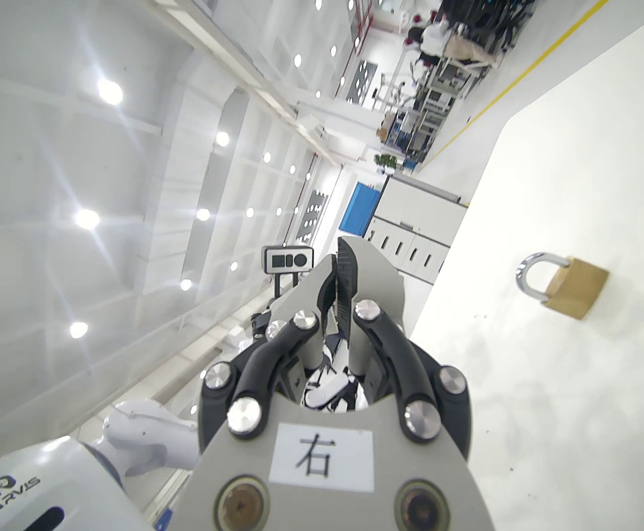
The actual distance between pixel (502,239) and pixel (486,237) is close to 0.05 m.
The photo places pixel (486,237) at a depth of 0.37 m.
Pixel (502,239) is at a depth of 0.32 m.
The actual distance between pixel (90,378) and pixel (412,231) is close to 4.63 m.
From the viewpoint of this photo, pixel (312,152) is 6.20 m away.
